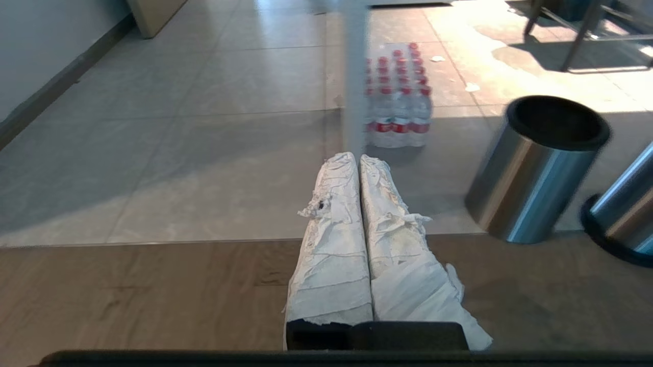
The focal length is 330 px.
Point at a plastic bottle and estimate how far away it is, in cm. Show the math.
Location: (422, 106)
Edge pixels: (417, 146), (424, 87)
Size in the image = √((424 − 417)² + (146 − 87)²) = 59 px
Physical size ≈ 20.4 cm
Distance = focal length × physical size / size in the image = 330 × 20.4 / 59 = 114.1 cm
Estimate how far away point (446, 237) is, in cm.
89.8
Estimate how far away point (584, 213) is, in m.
0.906
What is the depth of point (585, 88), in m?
1.387
